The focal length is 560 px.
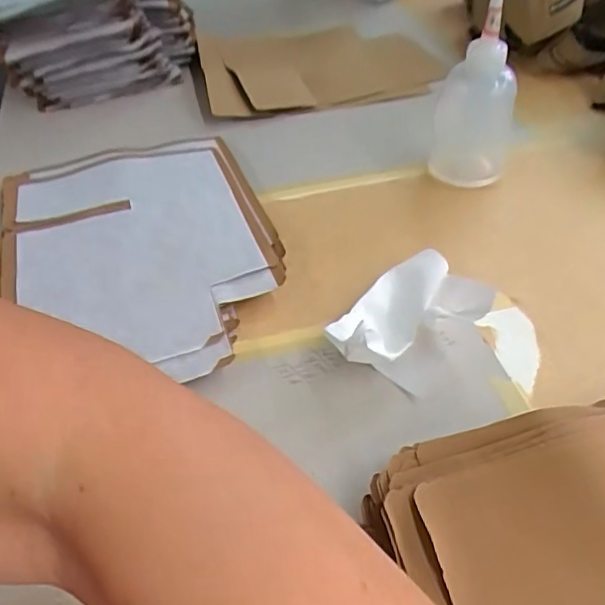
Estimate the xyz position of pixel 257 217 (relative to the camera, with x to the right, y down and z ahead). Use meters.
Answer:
(-0.037, -0.069, 0.456)

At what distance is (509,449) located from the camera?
27.6 cm

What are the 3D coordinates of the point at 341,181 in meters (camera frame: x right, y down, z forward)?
(0.035, -0.107, 0.498)

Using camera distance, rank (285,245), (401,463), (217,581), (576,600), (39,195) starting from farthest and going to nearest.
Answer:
1. (39,195)
2. (285,245)
3. (401,463)
4. (576,600)
5. (217,581)

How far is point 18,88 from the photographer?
57.6 cm

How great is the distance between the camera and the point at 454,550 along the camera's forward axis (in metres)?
0.252

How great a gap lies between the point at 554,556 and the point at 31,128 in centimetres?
58.0

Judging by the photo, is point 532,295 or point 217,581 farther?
point 532,295

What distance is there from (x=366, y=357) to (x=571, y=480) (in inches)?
5.23

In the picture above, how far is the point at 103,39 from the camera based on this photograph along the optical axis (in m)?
0.572

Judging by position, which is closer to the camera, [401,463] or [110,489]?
[110,489]

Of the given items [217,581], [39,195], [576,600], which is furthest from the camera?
[39,195]

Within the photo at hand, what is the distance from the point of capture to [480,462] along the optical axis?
0.904 feet

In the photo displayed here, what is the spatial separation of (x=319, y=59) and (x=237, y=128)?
0.405 ft

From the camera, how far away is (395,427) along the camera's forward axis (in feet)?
1.090

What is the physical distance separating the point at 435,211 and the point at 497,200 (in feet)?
0.181

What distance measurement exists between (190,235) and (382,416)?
19.1 cm

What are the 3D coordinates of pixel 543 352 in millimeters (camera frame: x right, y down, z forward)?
(159, 33, 371)

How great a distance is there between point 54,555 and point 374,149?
583 millimetres

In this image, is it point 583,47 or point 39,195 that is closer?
point 39,195

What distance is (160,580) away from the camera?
0.433ft

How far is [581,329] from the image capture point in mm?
382

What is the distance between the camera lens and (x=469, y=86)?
1.498 feet
